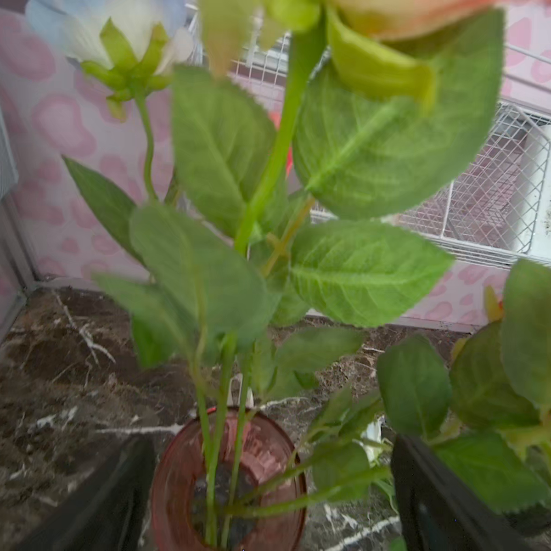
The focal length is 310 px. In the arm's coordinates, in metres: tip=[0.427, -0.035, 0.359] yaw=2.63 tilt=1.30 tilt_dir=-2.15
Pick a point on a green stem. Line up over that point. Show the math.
Green stem: at (139, 96)
Where the gripper would land: below the image
Gap right in the image ~ -0.092 m
Gap up in the image ~ 0.179 m
Image right, in the arm's axes = (cos(yaw), sin(yaw)) = (cos(2.63), sin(2.63)) = (-0.872, 0.490)
Image up, in the arm's axes = (-sin(yaw), cos(yaw)) = (-0.490, -0.872)
Move = gap right * image right + gap up * image up = -0.092 * (-0.872, 0.490) + 0.179 * (-0.490, -0.872) = (-0.007, -0.201) m
New position = tip + move = (0.427, -0.035) + (-0.007, -0.201) = (0.420, -0.236) m
Distance to move = sqrt((-0.007)**2 + (-0.201)**2) = 0.201 m
Lined up to begin with (within 0.02 m)? 0.201 >= 0.02, so no
